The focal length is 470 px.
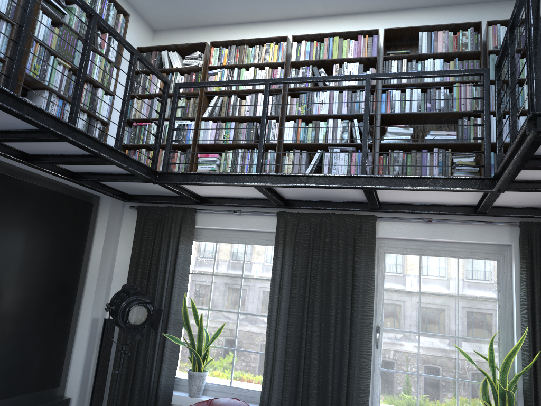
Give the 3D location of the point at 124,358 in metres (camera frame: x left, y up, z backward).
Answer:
(1.41, -1.68, -4.53)

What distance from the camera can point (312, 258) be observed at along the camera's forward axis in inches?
169

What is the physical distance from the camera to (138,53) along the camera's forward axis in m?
3.68

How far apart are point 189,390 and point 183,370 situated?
0.29 m

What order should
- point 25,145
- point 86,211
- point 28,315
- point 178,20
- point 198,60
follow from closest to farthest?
point 25,145 < point 28,315 < point 86,211 < point 198,60 < point 178,20

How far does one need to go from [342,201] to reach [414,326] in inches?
50.1

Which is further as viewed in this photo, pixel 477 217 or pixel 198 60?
pixel 198 60

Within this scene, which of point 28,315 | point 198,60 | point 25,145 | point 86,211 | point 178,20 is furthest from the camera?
point 178,20

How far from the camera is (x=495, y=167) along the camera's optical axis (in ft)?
12.7

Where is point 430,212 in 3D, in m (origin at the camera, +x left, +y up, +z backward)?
(-1.40, -0.25, -4.11)

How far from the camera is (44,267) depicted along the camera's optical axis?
13.7 feet

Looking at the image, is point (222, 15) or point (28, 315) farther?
point (222, 15)

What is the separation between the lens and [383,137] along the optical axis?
4.31m

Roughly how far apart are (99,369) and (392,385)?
2712mm

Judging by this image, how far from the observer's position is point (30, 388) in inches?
160

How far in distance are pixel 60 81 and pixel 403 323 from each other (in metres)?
3.57

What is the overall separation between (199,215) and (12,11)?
7.96 ft

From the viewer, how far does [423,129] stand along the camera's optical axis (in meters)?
4.38

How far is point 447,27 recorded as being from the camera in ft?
14.2

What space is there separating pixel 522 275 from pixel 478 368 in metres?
0.82

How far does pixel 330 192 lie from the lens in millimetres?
4068

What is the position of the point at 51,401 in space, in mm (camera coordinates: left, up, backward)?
(1976, -1960, -4225)

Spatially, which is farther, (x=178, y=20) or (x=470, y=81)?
(x=178, y=20)
